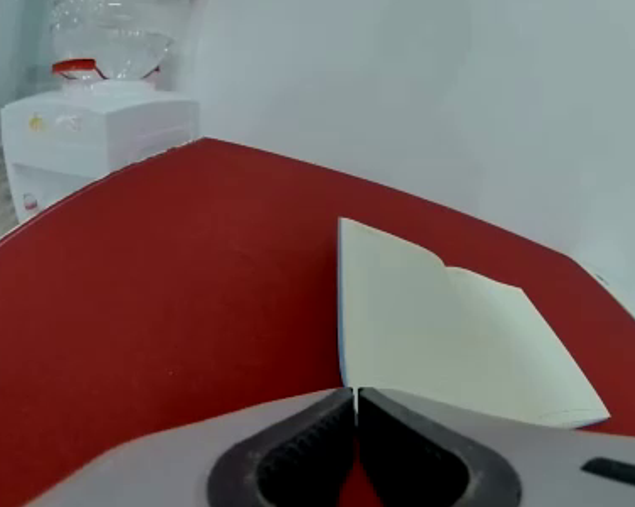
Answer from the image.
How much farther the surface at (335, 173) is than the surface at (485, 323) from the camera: 36.4 cm.
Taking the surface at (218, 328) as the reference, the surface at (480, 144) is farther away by 35.7 cm.
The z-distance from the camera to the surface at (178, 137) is 47.4 cm.
